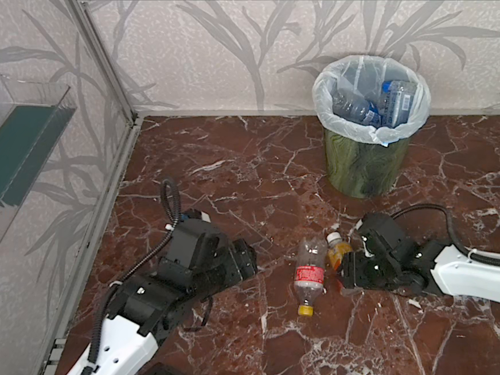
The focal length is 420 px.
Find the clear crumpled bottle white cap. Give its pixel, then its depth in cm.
(347, 102), 97.8 cm
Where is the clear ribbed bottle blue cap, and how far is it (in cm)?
(400, 94), 91.3 cm
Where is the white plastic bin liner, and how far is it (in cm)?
(370, 70), 98.8 cm
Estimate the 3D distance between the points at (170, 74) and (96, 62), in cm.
18.4
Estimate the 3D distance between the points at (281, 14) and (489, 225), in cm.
72.1
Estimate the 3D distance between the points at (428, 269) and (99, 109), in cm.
94.7
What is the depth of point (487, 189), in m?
1.077
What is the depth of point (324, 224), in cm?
101.1
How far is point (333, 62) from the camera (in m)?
0.970
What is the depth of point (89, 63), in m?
1.079
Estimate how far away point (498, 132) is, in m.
1.205
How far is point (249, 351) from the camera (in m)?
0.828
